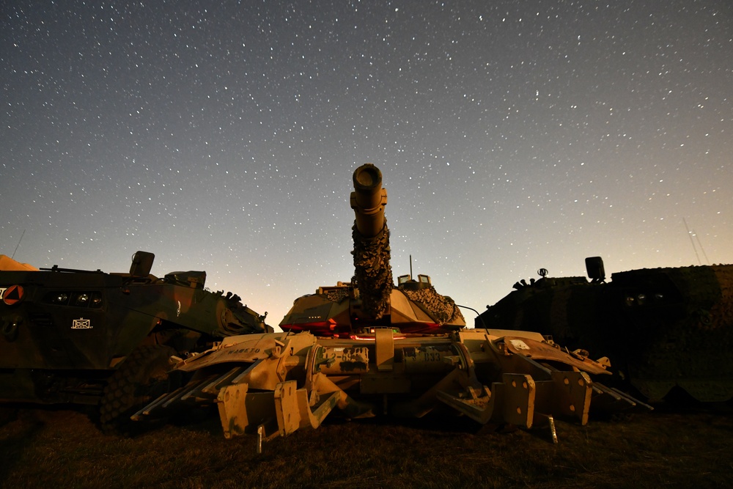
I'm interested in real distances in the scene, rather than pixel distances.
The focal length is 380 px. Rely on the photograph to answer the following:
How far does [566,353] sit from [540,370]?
1.23 metres

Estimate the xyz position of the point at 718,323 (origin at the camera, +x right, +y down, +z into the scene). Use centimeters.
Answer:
(570, 128, 615)

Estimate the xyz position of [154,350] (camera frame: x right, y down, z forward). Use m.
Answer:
(-3.36, 1.68, 6.02)

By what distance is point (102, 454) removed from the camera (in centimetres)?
428

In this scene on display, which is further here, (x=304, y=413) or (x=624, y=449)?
(x=624, y=449)

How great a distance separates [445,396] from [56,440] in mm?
4982

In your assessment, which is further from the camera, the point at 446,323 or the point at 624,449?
the point at 446,323

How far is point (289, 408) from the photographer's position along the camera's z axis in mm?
3090

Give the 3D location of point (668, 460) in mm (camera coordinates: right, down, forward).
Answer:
(2997, 2148, 3775)

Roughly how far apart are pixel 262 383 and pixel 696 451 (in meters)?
4.70

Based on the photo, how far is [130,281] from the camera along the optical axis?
6.30 meters

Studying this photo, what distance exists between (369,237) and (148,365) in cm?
406

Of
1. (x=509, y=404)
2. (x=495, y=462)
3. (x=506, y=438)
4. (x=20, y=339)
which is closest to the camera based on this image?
(x=509, y=404)

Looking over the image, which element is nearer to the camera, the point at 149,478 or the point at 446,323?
the point at 149,478

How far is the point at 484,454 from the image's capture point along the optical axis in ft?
13.1

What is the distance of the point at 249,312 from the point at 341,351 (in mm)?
8973

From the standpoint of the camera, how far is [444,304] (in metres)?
7.03

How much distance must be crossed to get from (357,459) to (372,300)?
6.67 ft

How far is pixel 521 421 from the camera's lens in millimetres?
2992

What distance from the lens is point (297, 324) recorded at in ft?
21.1

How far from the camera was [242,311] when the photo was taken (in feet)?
39.5

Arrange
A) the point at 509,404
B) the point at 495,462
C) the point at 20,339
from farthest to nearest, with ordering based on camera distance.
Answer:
1. the point at 20,339
2. the point at 495,462
3. the point at 509,404

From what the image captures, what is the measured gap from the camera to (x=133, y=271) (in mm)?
6285
